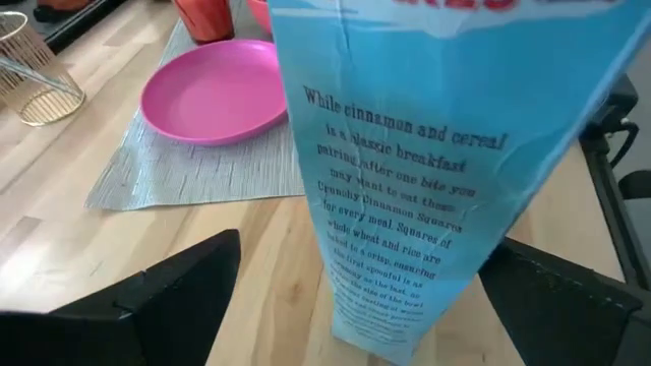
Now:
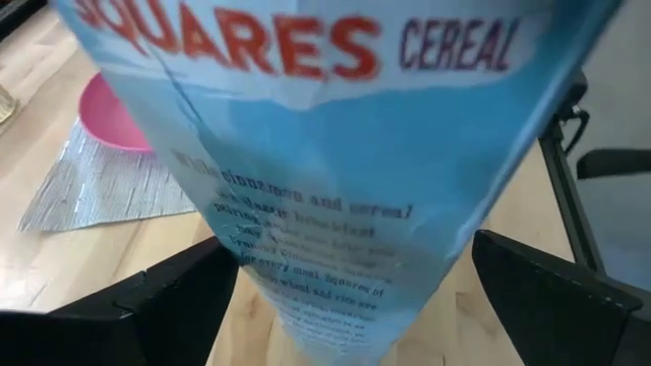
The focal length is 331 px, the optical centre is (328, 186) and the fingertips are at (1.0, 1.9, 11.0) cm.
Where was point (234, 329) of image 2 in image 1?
[276, 311]
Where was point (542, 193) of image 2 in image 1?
[587, 205]
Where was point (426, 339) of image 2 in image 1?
[466, 331]
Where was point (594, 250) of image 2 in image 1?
[646, 271]
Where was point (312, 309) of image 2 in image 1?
[376, 263]
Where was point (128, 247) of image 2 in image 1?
[180, 229]
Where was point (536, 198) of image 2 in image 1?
[581, 210]
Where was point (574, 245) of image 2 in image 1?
[624, 265]
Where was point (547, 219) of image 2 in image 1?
[594, 235]
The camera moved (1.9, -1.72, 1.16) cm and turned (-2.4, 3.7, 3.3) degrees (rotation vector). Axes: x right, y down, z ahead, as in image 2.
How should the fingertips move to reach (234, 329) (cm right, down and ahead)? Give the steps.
Same point in image 1: (276, 311)
Lens distortion: small
Corrected for the turn = (276, 311) rotated by (2.4, -3.7, -3.3) degrees = (262, 300)
Shift in y = 300 - 329 = -29 px
Pixels from centre = 300 - 186 = 114 px
Depth = (focal length × move down - pixels from centre × move ahead) / shift = (331 × (-1.72) - 114 × 1.16) / (-29) = (-569.32 - 132.24) / (-29) = -701.56 / (-29) = 24.2 cm
Right of the camera = (x - centre x) × depth / focal length = (234 - 328) × 24.2 / 331 = -6.9 cm
Down from the camera = (y - centre y) × depth / focal length = (329 - 186) × 24.2 / 331 = 10.5 cm
Offset = (right, down, depth) - fingertips = (-6.9, 10.5, 24.2) - (1.0, 1.9, 11.0) = (-7.9, 8.6, 13.2) cm
Is that point where the fingertips would close? no
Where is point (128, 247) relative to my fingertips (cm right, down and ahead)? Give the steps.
Same point in image 1: (180, 229)
Lens distortion: small
Corrected for the turn = (180, 229) rotated by (2.4, -3.7, -3.3) degrees = (157, 225)
Shift in x = 157 - 128 = 29 px
Pixels from centre = 157 - 328 = -171 px
Depth = (focal length × move right - pixels from centre × move ahead) / shift = (331 × 1.9 - (-171) × 1.16) / 29 = (628.9 - (-198.36)) / 29 = 827.26 / 29 = 28.5 cm
Right of the camera ≈ -17.4 cm
Down from the camera ≈ 5.3 cm
Offset = (right, down, depth) - fingertips = (-17.4, 5.3, 28.5) - (1.0, 1.9, 11.0) = (-18.4, 3.4, 17.5) cm
Is that point where the fingertips would close? no
